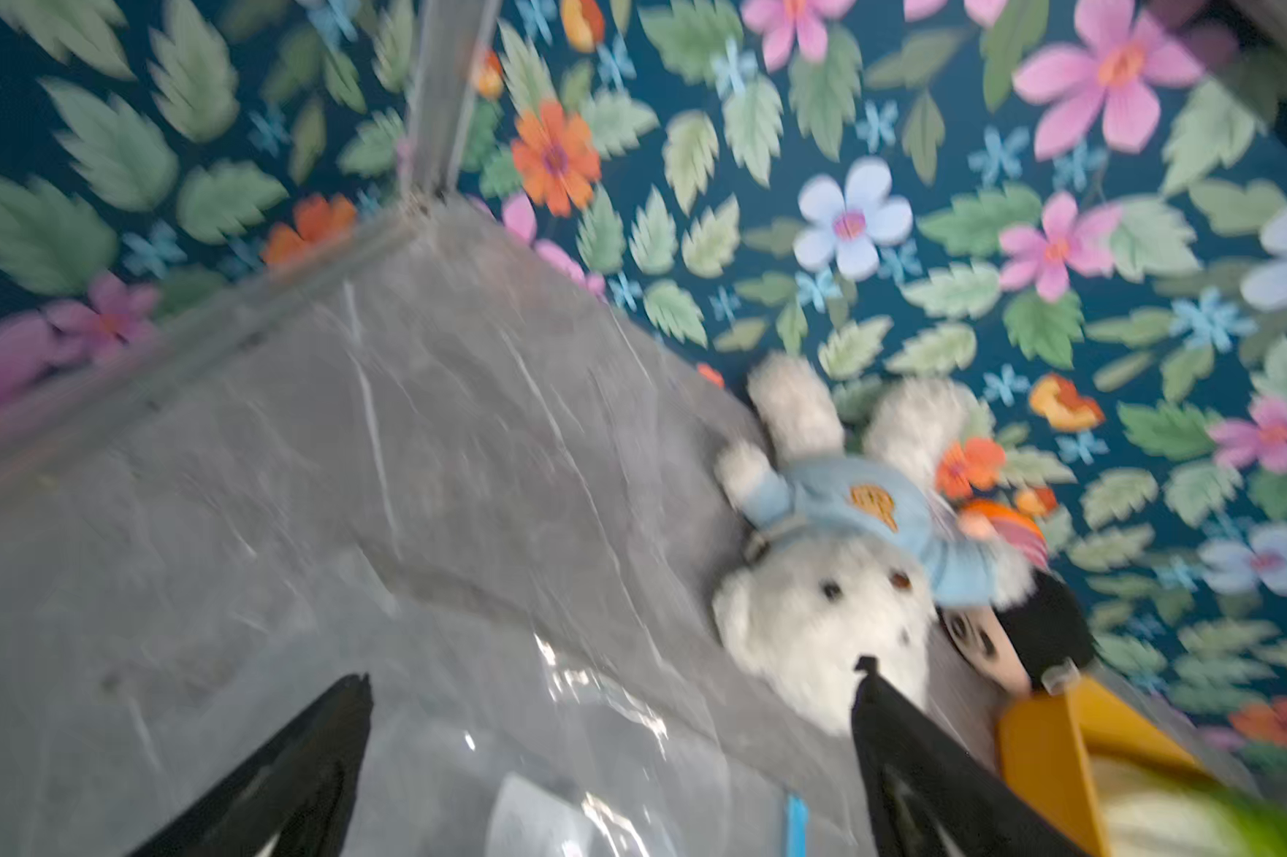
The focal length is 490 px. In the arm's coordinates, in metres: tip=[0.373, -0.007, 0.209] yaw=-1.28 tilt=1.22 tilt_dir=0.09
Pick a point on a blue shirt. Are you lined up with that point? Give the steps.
Blue shirt: at (836, 496)
Where the gripper would land, going straight down: (417, 795)
Offset right in the image ≈ 0.246 m
Offset up in the image ≈ 0.178 m
Image right, in the arm's axes = (cos(yaw), sin(yaw)) = (cos(-1.28), sin(-1.28)) = (0.287, -0.958)
Image up, in the arm's axes = (-sin(yaw), cos(yaw)) = (0.958, 0.287)
Move = offset right × image right + offset up × image up = 0.246 × (0.287, -0.958) + 0.178 × (0.958, 0.287) = (0.241, -0.185) m
Goal = tip + move = (0.373, -0.007) + (0.241, -0.185) = (0.614, -0.192) m
Distance to move = √(0.241² + (-0.185)²) = 0.304 m
Lined up (within 0.02 m)? 0.304 ≥ 0.02, so no
